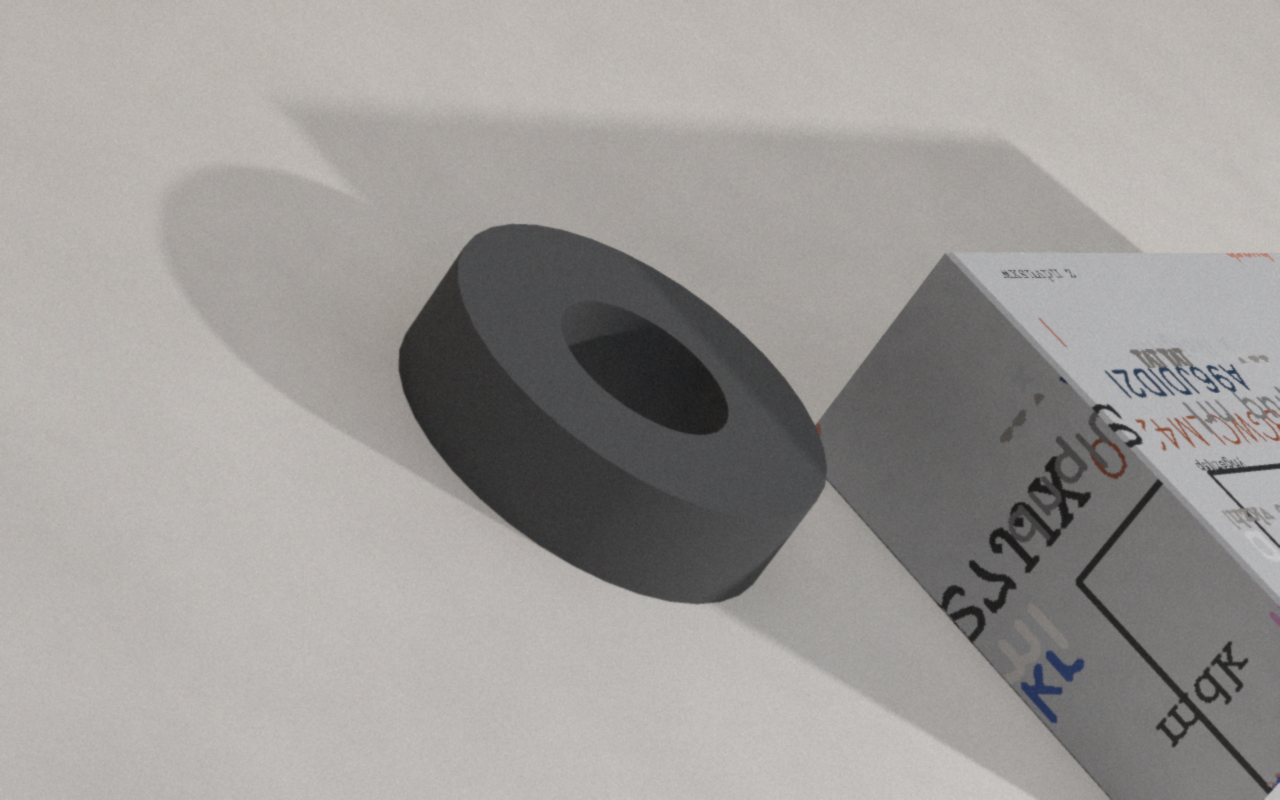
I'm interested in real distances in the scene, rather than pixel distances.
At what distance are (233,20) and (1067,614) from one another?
0.182m

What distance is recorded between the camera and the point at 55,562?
1.580 ft

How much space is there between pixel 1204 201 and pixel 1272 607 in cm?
29.4

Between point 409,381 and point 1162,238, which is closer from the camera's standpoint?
point 409,381

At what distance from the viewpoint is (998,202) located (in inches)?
30.74

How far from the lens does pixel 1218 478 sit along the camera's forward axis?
60.0cm

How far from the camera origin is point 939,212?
75.7cm

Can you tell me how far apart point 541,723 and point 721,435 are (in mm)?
76

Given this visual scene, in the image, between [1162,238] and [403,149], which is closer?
[403,149]

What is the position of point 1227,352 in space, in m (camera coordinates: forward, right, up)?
(0.648, 0.106, 0.009)

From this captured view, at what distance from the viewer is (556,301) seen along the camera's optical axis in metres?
0.580

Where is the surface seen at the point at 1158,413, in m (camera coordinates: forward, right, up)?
(0.608, 0.088, -0.002)

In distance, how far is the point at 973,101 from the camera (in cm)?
82.1

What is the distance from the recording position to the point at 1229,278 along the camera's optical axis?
2.228 feet

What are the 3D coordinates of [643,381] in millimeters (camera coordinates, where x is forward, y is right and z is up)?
(599, 1, 3)

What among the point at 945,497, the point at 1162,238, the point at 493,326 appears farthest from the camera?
the point at 1162,238

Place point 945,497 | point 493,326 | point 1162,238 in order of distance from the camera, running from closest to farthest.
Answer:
point 493,326 < point 945,497 < point 1162,238

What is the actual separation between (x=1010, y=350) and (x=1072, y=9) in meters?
0.327

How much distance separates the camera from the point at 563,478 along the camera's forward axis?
0.551 metres

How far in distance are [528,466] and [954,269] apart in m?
0.097

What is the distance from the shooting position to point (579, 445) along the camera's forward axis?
1.800 feet

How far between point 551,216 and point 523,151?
0.067ft
